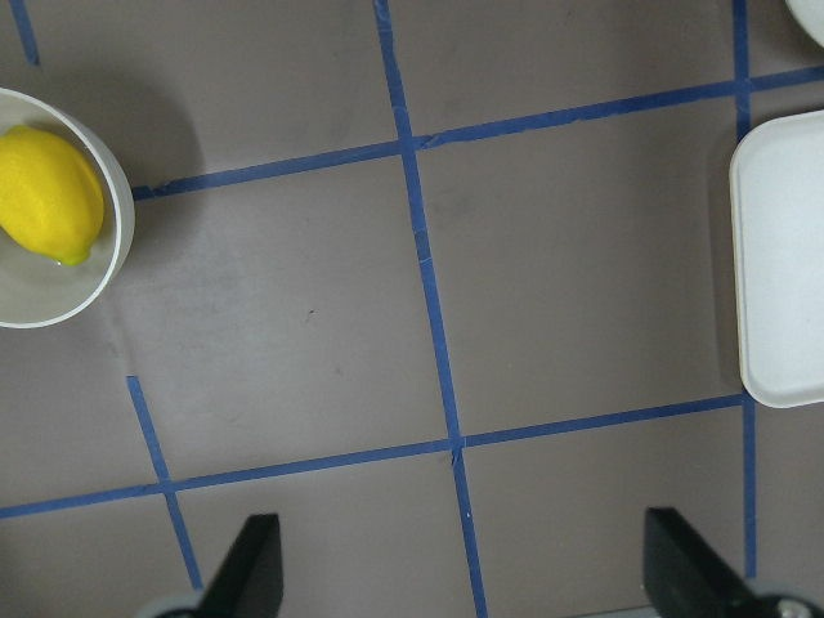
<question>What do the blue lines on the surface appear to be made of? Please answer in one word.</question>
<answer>Tape</answer>
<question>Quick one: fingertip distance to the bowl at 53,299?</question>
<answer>38.3 cm, roughly.</answer>
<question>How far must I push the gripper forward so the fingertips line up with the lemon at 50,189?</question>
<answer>About 23.5 cm.</answer>
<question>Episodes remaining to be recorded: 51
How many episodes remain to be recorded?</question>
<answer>There are 51 episodes remaining to be recorded.</answer>
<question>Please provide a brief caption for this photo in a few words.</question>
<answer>Lemon in a bowl beside a blue grid</answer>
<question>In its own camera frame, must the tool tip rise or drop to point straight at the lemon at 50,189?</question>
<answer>Up from the camera's view.</answer>
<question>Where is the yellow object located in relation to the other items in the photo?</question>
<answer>The yellow lemon is inside the round white bowl on the left.</answer>
